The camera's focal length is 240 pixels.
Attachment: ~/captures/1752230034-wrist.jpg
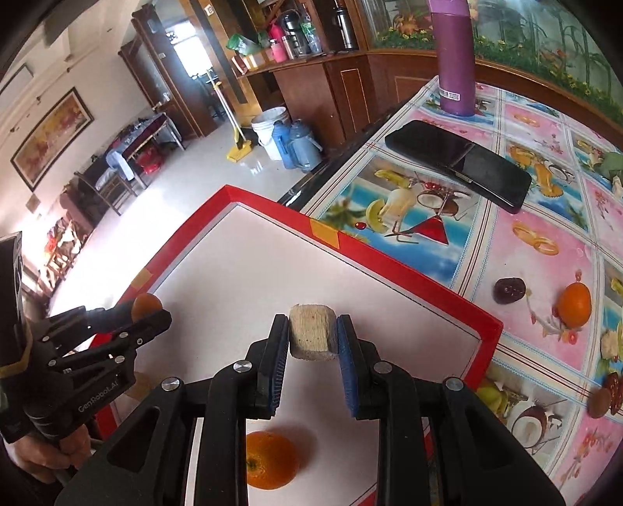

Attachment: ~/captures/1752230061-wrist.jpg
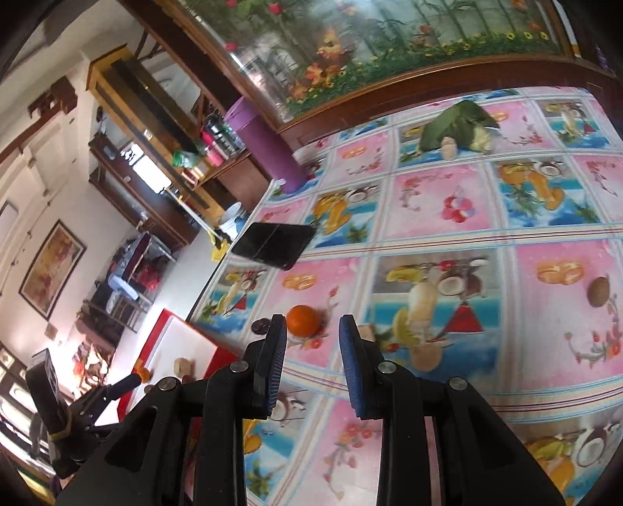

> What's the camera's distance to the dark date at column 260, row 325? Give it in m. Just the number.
0.268
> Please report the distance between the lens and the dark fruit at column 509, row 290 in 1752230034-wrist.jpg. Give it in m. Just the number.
0.118
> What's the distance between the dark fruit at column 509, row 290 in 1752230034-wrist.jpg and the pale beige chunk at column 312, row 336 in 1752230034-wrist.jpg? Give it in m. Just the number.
0.134
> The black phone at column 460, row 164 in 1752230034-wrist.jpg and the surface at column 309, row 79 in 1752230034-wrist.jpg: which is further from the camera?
surface at column 309, row 79 in 1752230034-wrist.jpg
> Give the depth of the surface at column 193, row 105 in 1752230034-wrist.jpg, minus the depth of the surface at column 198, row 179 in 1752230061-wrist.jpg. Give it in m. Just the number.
0.801
